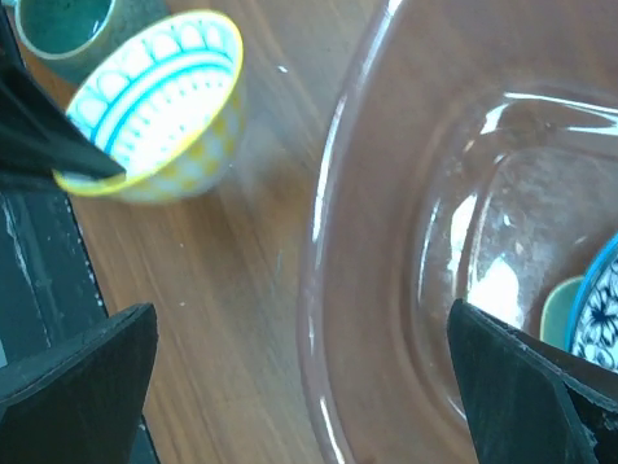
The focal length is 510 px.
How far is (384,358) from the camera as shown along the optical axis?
36.9cm

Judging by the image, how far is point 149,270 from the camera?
0.431m

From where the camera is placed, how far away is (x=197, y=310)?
1.360ft

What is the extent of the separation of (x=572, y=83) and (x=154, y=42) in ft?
0.910

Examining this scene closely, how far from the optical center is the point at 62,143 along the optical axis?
0.864 feet

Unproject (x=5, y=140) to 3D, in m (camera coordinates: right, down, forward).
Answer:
(-0.139, -0.042, 0.232)

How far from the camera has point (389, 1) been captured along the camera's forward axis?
0.231 metres

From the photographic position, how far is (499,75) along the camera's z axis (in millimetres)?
370

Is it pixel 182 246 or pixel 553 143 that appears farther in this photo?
pixel 182 246

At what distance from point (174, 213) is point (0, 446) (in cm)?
36.7

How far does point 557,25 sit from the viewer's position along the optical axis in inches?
14.27

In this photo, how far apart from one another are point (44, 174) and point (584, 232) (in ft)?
1.086

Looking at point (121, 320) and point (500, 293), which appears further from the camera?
point (500, 293)

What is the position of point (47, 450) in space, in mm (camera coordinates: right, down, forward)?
(-45, 38, 86)

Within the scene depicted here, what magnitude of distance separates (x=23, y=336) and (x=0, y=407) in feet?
1.445

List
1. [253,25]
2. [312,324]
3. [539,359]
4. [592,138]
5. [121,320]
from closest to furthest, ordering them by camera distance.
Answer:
[539,359], [121,320], [312,324], [592,138], [253,25]

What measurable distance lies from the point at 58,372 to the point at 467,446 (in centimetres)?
32.3

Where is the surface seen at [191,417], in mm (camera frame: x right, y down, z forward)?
(-96, 151, 405)

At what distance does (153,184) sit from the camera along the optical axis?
0.791 ft

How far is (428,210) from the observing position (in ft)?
1.221

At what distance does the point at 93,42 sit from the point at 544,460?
15.19 inches

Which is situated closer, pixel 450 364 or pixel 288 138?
pixel 450 364

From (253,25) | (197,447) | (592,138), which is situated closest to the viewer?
(592,138)
